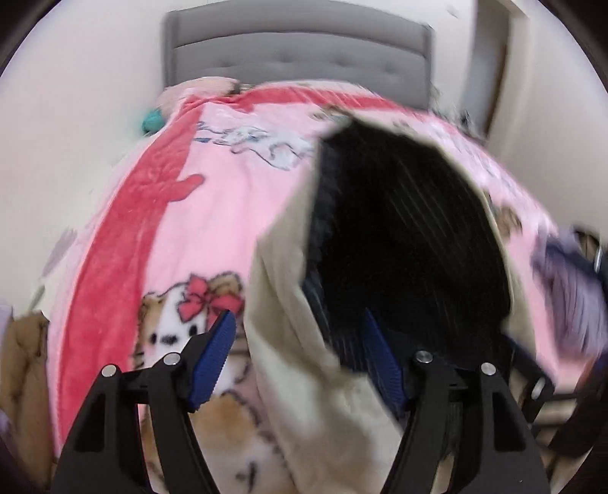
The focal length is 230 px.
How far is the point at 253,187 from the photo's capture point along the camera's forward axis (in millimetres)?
346

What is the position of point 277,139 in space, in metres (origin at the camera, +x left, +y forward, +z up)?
(0.055, 0.492, 0.267)

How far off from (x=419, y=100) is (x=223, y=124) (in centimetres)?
120.5

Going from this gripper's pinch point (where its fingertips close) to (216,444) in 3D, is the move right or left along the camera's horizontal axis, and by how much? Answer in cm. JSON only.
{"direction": "left", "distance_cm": 6.2}

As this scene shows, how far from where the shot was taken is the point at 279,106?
68.4 cm

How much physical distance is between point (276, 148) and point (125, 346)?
1.449 ft

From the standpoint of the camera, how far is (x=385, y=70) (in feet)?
3.090

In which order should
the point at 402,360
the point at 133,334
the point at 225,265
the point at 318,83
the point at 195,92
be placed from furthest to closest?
the point at 318,83
the point at 195,92
the point at 225,265
the point at 133,334
the point at 402,360

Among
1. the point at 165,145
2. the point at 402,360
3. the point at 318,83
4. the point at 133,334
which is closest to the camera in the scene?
the point at 402,360

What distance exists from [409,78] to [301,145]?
1.140 m

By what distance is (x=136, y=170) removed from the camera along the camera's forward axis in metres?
0.370

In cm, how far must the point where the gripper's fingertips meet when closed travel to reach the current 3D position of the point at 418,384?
8.0

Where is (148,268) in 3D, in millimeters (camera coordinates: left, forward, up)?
(177, 229, -16)

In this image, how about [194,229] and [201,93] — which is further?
[201,93]

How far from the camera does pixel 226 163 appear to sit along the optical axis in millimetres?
402

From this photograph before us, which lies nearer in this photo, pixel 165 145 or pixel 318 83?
pixel 165 145

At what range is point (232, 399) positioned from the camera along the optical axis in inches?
5.88

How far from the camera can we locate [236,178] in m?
0.363

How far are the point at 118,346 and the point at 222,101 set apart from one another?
86.1 centimetres

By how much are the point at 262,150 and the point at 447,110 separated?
5.589 feet

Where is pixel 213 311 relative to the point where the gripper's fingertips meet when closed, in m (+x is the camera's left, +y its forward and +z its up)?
(0.080, 0.070, -0.018)

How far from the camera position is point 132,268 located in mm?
228

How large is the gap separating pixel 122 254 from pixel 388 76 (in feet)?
4.704

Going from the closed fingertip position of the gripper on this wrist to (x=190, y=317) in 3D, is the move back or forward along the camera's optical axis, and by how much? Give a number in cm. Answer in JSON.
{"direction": "forward", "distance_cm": 6.2}

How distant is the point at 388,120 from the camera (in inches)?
26.20

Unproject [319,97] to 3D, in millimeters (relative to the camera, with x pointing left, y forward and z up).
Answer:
(-69, 741, 598)
